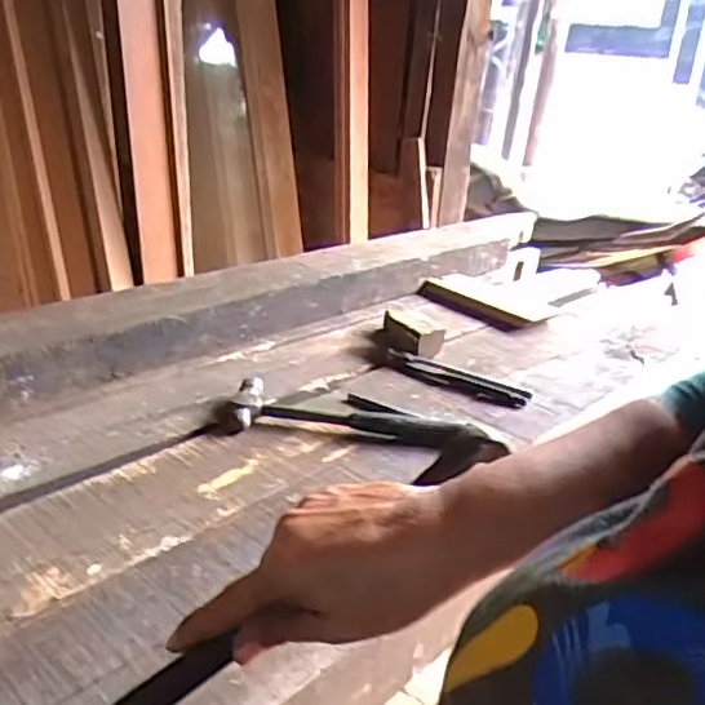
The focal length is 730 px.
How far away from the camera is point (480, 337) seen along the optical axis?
1.208m

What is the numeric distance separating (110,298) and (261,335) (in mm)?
224

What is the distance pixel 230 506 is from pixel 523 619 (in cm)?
54.3

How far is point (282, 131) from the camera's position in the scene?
5.278 ft

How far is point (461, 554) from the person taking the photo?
0.344 m

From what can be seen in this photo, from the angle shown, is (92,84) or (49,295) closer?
(92,84)

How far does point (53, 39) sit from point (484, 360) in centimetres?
77.5

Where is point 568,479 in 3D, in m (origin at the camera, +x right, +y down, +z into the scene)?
(0.108, 0.063, 0.362)

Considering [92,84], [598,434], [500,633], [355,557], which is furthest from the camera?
[92,84]

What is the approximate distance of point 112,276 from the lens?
1.116m

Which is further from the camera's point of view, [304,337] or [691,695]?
[304,337]

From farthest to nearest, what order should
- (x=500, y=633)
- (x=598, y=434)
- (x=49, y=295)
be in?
1. (x=49, y=295)
2. (x=598, y=434)
3. (x=500, y=633)

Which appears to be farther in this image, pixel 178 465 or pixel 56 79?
pixel 56 79

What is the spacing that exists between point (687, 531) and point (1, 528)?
0.647 m

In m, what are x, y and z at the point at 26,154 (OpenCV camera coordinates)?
(-0.607, -0.369, 1.352)

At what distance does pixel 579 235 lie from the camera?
2.327 metres

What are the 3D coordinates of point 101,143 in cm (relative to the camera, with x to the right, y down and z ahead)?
(-36.4, -30.2, 105.1)

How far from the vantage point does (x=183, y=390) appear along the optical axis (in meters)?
0.945

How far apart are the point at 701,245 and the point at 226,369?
6.529 feet

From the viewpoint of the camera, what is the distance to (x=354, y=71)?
47.05 inches

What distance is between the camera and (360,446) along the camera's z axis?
2.840 ft

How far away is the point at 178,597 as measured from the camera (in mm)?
629

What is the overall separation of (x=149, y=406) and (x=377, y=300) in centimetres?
52.2
